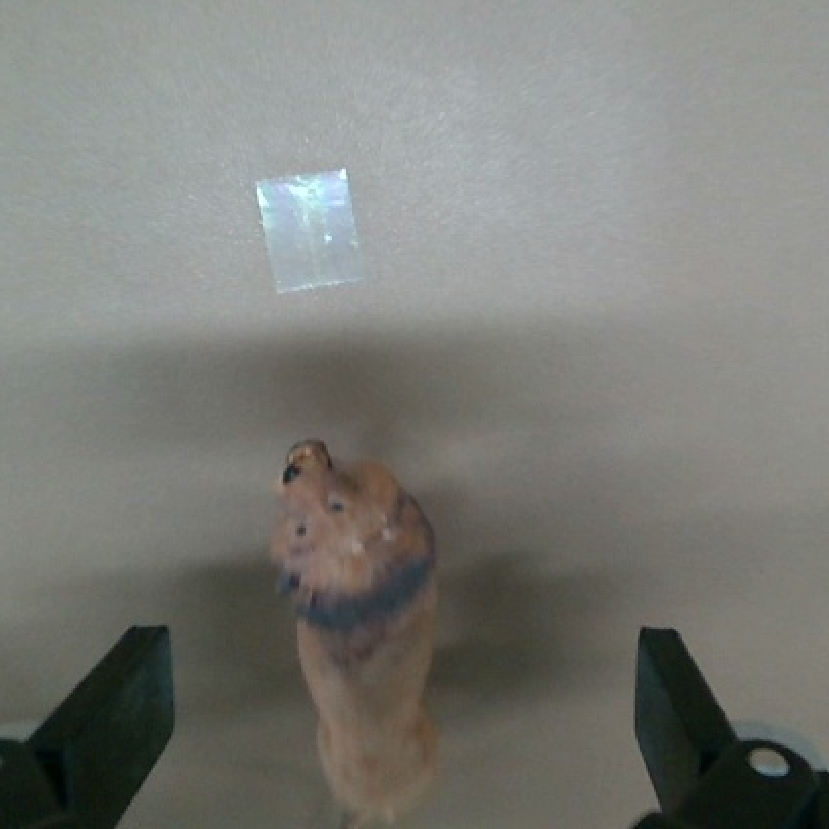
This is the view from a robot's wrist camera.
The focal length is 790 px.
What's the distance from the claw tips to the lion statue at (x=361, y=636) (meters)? 0.015 meters.
